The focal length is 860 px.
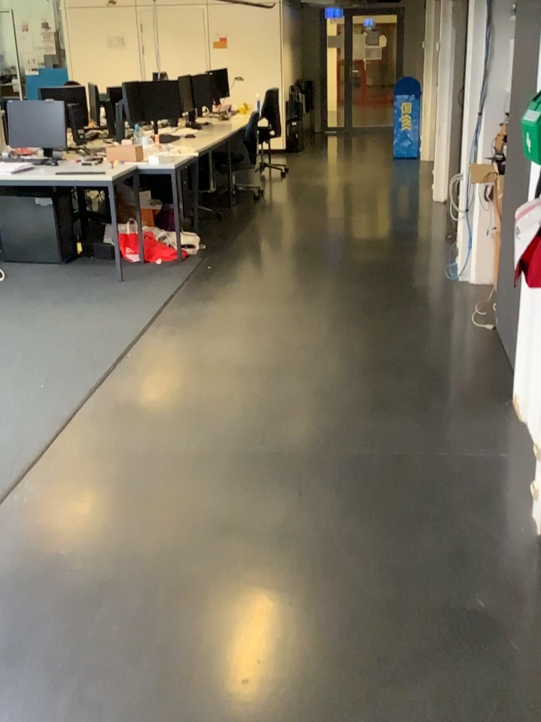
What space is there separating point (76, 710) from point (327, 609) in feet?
2.46

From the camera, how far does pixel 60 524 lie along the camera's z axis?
3.01 meters

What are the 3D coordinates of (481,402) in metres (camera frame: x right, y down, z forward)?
(0.96, 0.19, 3.89)

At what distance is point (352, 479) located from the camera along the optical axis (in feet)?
10.6

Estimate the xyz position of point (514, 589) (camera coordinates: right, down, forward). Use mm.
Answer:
(731, 684, 2561)

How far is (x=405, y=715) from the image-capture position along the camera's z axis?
2.09 meters

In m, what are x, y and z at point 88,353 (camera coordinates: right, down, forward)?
(-0.97, -0.04, 4.62)

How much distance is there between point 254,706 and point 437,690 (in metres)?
0.46

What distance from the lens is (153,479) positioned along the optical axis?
10.8 ft

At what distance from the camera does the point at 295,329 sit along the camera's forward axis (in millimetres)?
4924

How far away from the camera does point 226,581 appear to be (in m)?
2.65

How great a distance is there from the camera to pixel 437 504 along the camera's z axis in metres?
3.05

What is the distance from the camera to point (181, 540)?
9.47 feet

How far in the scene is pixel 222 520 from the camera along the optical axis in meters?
3.00
